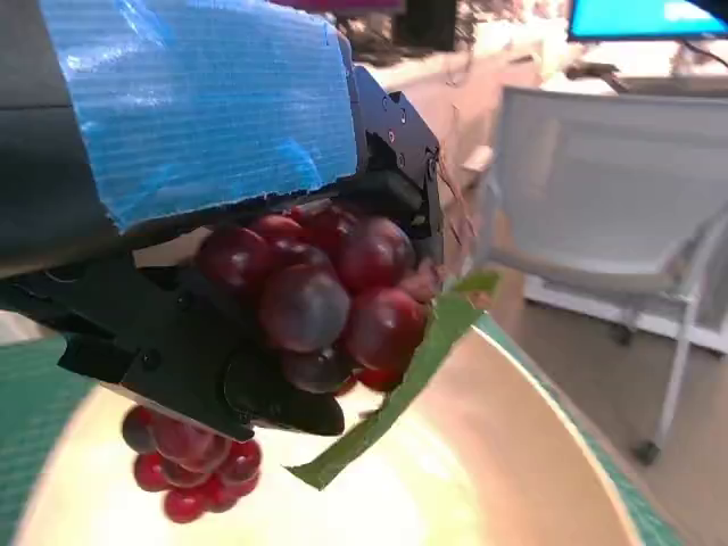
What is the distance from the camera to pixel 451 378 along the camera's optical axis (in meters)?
0.284

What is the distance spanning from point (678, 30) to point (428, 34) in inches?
38.79

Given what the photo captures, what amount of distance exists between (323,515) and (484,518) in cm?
8.5

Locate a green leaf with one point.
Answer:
[398, 403]

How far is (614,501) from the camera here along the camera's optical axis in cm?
19.2

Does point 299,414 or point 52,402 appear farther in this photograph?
point 52,402

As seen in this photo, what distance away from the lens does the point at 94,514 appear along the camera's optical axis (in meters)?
0.197

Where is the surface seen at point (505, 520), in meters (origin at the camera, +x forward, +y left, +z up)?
(0.230, -0.074, -0.127)

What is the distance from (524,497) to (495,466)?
2.3 centimetres

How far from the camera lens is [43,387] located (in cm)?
31.9

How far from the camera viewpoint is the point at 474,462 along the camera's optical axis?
25.8cm

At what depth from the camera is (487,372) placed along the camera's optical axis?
26.8cm

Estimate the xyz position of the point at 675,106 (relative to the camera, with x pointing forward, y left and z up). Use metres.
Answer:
(0.786, -0.557, 0.302)

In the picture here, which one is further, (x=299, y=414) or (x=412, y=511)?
(x=412, y=511)

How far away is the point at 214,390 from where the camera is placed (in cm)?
8.6

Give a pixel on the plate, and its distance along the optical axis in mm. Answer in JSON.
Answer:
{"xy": [501, 455], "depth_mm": 250}

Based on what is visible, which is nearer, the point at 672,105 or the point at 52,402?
the point at 52,402

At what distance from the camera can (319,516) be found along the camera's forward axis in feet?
0.769

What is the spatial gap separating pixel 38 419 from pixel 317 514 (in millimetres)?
203
